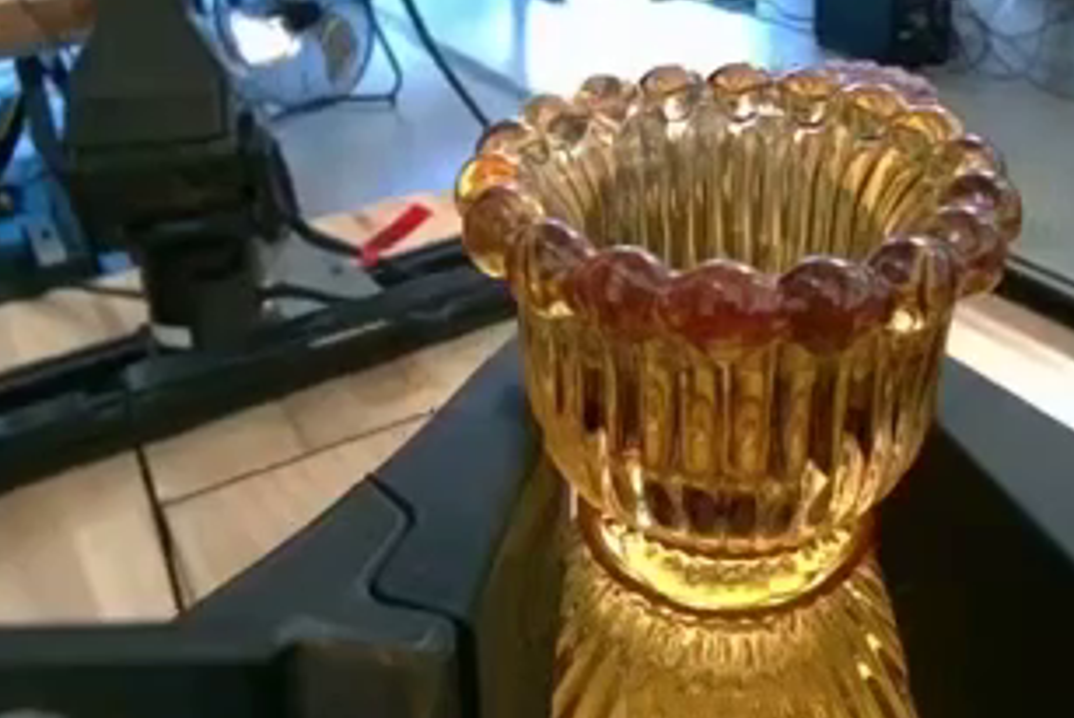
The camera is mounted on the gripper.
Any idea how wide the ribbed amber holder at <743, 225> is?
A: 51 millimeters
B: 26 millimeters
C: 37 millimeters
C
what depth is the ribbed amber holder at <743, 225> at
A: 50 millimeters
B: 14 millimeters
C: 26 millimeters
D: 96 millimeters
D
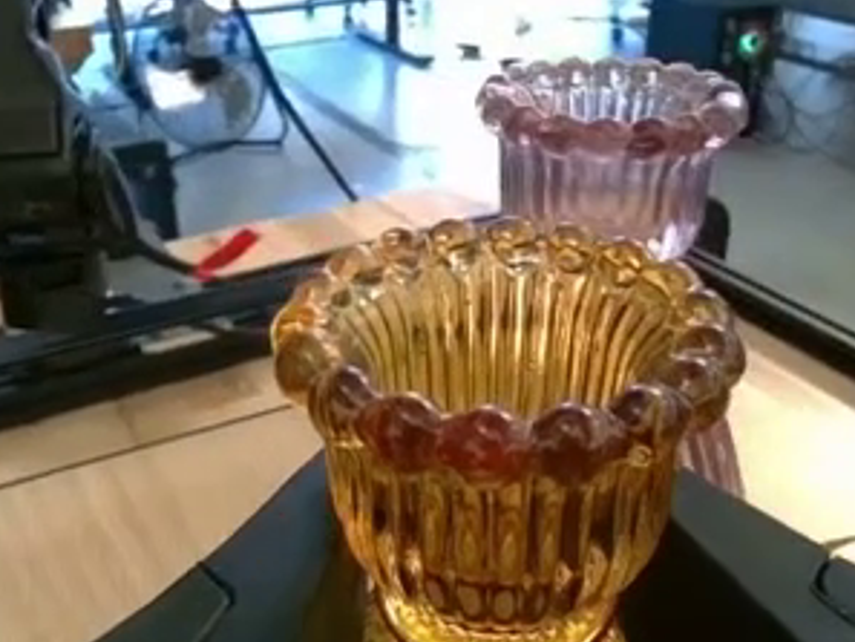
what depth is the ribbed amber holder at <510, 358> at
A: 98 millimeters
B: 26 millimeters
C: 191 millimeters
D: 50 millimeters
A
